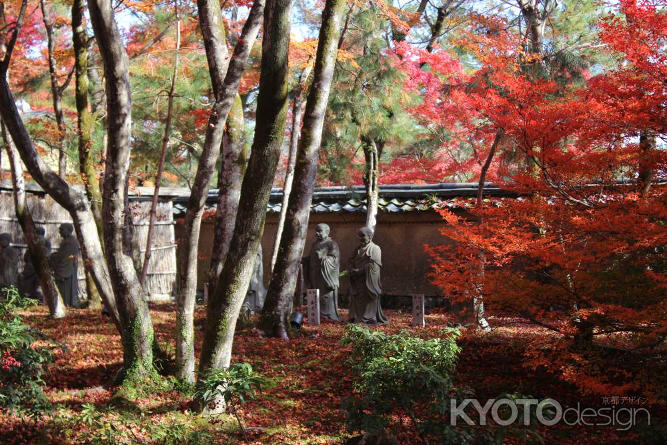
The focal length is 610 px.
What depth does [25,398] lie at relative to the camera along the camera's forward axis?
5363 millimetres

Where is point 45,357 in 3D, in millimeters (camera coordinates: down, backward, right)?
(1223, -5535, -2618)

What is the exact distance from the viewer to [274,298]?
977 centimetres

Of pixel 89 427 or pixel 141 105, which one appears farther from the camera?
pixel 141 105

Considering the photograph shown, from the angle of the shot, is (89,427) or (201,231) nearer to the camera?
(89,427)

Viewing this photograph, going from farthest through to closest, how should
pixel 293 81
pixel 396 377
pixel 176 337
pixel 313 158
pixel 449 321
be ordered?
pixel 293 81, pixel 449 321, pixel 313 158, pixel 176 337, pixel 396 377

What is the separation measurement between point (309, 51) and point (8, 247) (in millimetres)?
8166

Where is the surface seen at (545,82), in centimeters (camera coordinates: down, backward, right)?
(-240, -1044, 364)

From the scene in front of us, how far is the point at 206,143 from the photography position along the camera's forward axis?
6.16 metres

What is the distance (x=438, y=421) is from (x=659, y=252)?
3256mm

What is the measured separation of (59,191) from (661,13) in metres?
6.58

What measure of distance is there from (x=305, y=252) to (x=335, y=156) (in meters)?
2.84

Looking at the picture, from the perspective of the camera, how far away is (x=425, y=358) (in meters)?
5.71

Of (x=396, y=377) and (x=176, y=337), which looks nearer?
(x=396, y=377)

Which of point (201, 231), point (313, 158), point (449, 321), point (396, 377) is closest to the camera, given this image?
point (396, 377)

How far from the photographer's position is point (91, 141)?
10594mm

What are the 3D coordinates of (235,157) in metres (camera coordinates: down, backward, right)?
(-0.79, -7.42, -1.19)

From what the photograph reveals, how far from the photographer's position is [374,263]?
12.0m

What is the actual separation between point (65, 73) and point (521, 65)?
981 cm

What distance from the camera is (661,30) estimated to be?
6.20 meters

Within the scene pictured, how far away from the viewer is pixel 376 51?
45.8 ft

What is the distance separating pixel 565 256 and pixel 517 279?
2.70 feet

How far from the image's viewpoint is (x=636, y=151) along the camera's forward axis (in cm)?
657
